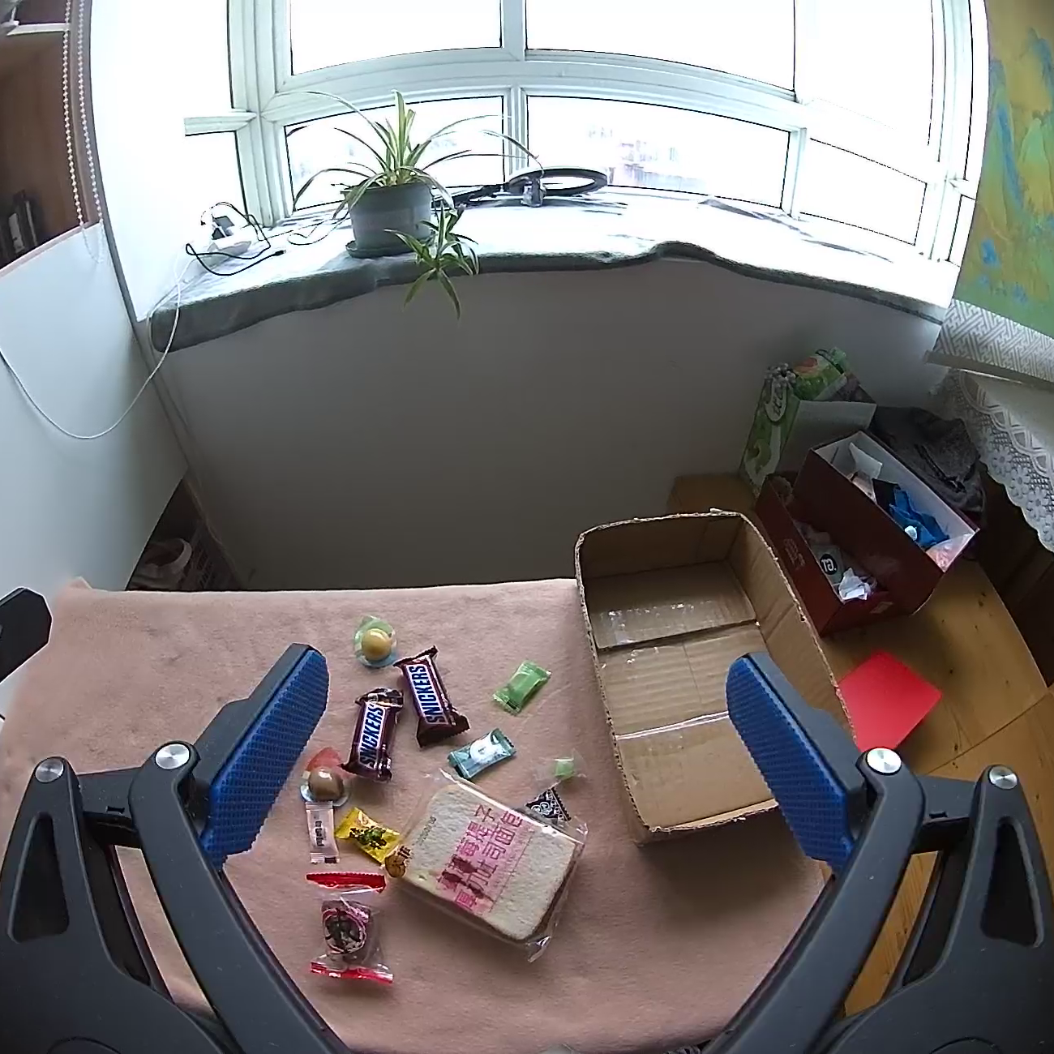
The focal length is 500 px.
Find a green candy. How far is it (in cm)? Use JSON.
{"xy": [521, 685], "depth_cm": 39.2}
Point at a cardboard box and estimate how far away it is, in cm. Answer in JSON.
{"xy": [683, 559], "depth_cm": 47.1}
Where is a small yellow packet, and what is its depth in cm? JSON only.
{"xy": [368, 831], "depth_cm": 29.6}
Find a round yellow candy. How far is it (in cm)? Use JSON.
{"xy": [374, 644], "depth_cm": 40.8}
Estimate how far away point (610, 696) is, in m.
0.383
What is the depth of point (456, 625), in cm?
44.0
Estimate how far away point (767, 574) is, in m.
0.408
